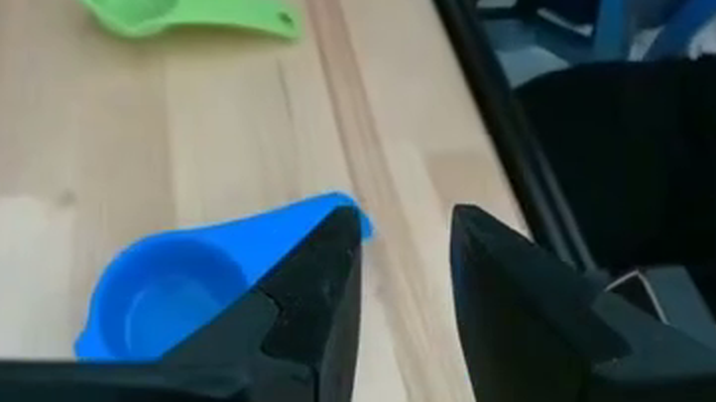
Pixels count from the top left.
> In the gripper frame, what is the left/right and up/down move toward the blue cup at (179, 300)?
left 8.4 centimeters and down 12.1 centimeters
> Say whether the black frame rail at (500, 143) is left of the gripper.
no
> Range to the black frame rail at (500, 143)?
about 39.7 centimeters
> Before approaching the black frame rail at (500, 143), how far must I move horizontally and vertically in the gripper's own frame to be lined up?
right 8.6 centimeters and down 9.5 centimeters
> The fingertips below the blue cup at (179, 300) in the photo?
no
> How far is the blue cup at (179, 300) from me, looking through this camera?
about 29.0 centimeters
